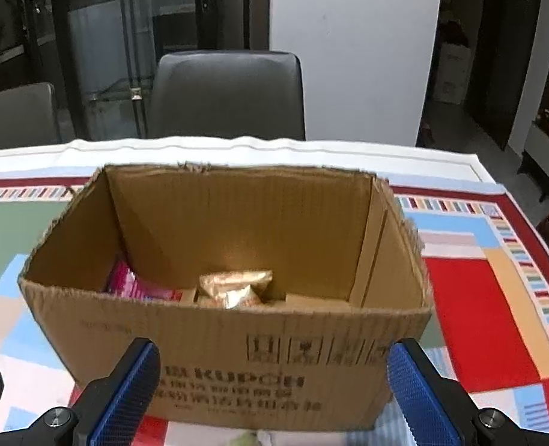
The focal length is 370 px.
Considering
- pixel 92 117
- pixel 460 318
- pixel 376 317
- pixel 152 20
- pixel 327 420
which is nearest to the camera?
pixel 376 317

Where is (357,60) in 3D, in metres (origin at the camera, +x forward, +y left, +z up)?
(1.215, -0.296, 0.584)

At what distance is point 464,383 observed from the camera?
285 millimetres

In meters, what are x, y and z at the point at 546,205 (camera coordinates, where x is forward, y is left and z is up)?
(1.854, -1.693, 0.129)

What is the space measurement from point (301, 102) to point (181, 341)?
762 millimetres

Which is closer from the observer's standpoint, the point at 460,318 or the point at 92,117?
the point at 460,318

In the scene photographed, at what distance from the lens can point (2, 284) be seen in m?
0.368

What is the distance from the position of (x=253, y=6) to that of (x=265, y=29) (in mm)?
96

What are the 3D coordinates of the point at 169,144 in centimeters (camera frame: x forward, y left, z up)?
(65.5, 19.4, 14.6)

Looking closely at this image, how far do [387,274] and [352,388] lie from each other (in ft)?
0.282

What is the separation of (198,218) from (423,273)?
19.4cm

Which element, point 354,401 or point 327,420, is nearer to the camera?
point 354,401

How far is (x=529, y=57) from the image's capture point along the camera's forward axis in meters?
1.966

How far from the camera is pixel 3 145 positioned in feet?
2.391

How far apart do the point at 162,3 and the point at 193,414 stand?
1.458 meters

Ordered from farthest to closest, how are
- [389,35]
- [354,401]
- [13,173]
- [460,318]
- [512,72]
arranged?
1. [512,72]
2. [389,35]
3. [13,173]
4. [460,318]
5. [354,401]

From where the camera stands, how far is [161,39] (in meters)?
1.326

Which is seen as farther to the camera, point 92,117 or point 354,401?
point 92,117

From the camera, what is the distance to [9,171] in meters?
0.604

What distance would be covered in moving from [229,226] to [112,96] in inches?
58.08

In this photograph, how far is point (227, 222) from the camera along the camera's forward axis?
31.4 centimetres

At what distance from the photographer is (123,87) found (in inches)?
57.52

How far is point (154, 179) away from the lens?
0.293 meters
